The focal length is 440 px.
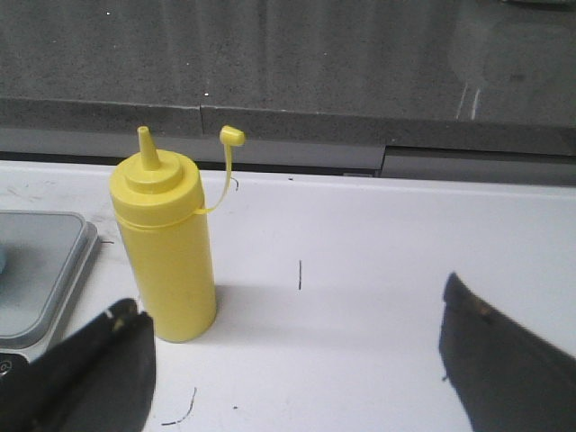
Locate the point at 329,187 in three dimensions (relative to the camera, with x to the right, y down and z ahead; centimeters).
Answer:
(5.6, -2.3, 55.9)

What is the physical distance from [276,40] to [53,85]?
1.018 ft

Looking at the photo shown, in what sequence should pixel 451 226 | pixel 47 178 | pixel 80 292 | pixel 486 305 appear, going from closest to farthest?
pixel 486 305, pixel 80 292, pixel 451 226, pixel 47 178

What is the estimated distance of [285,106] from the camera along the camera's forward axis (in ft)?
1.701

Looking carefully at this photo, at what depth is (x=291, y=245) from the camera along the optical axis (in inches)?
19.02

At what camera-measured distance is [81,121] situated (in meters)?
0.526

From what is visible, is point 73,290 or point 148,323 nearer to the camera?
point 148,323

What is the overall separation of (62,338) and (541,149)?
544 millimetres

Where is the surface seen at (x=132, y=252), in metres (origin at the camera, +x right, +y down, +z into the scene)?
(-0.109, 0.033, 0.317)

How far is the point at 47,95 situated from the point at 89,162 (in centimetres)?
9.9

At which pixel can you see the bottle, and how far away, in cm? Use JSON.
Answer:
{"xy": [166, 238], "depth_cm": 30.4}

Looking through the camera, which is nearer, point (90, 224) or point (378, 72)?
point (90, 224)

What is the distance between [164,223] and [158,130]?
0.265 meters

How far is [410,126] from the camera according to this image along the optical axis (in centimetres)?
51.3

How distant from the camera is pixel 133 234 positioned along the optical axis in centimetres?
30.0

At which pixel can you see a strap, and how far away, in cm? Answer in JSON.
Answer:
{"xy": [231, 136], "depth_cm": 24.8}

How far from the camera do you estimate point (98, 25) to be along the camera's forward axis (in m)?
0.676

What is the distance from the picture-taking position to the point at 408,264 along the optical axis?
46.8 centimetres

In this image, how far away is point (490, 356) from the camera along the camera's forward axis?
90mm
